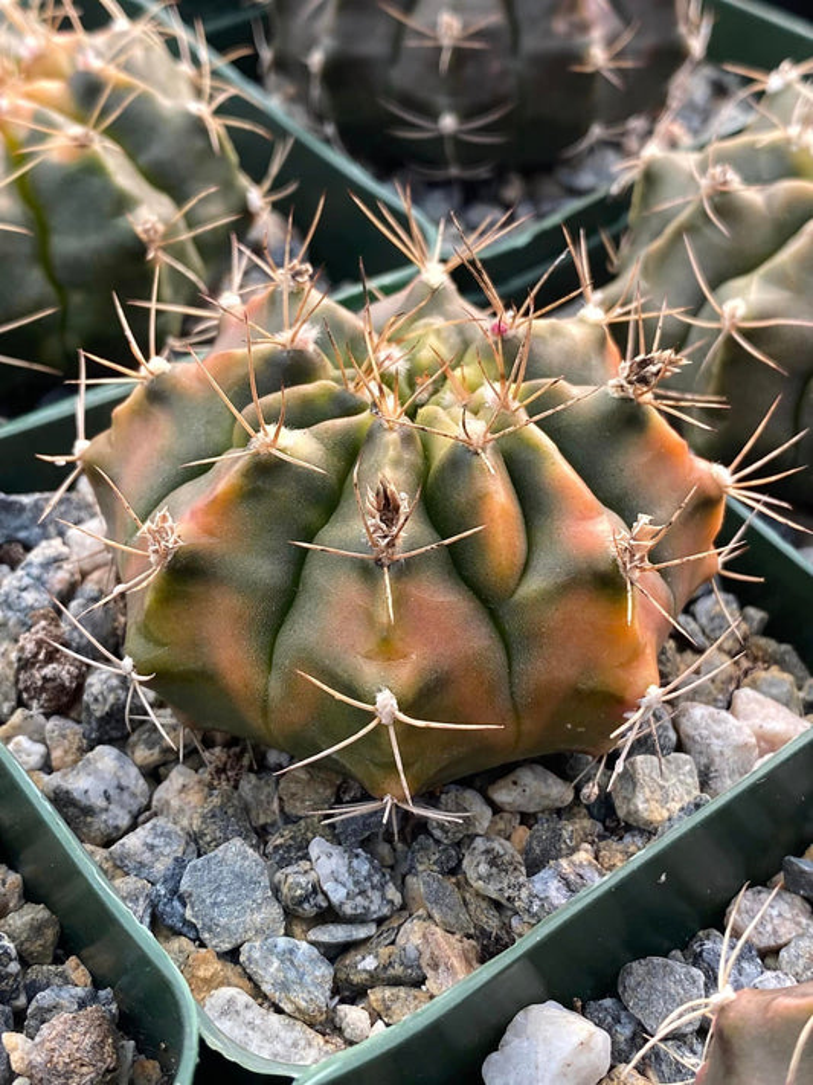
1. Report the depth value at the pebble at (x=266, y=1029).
189 millimeters
